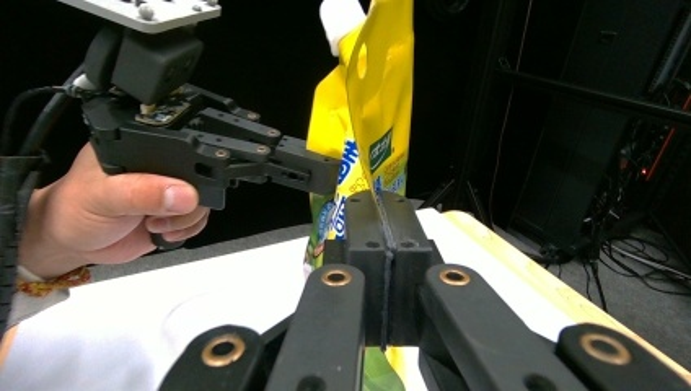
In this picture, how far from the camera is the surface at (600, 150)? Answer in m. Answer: 1.243
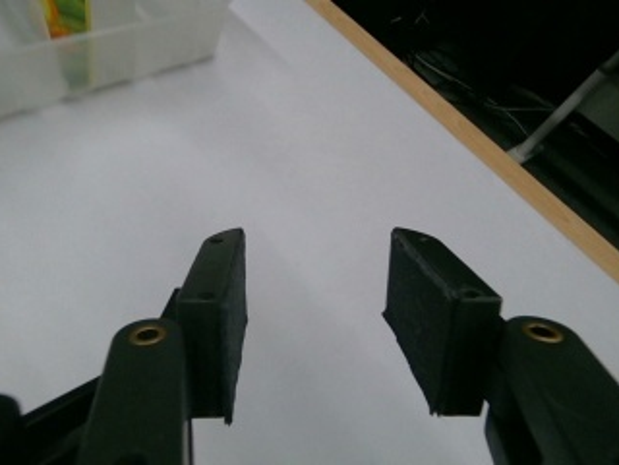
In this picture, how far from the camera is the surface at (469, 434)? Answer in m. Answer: 0.231
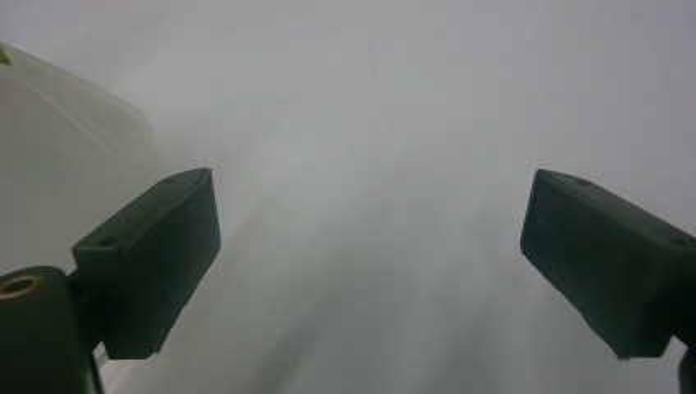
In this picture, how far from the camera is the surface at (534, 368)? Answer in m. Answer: 0.107
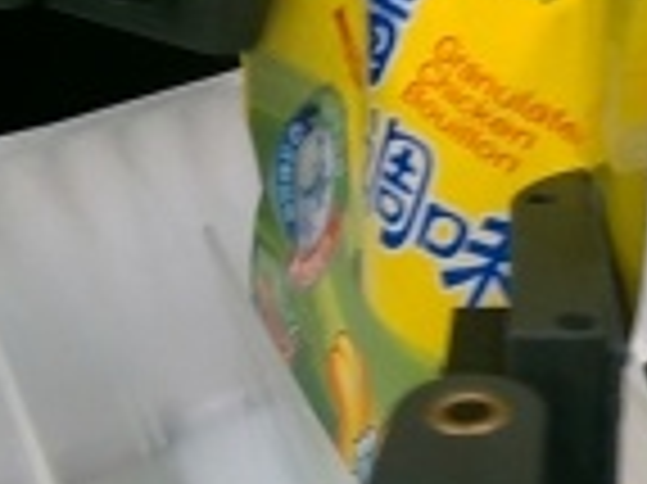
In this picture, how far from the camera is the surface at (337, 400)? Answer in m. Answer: 0.182
